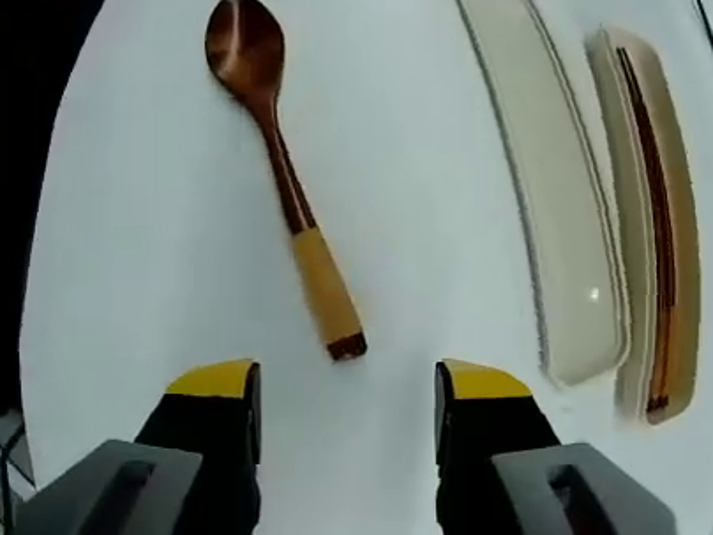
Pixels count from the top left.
At what distance from the camera does the case lid @ <540, 179> appear, in millimeters? Roughly is fine. 170 mm.
The spoon @ <283, 165> is how far from the camera, in millimeters? Roughly is fine. 154 mm.
Distance of pixel <452, 218> from the lens, in millimeters? Roughly is fine. 166 mm.
Using depth, how far is the case lid @ <540, 179> from the white table @ <161, 230>, in millimeters? Roughly is fine. 186 mm.
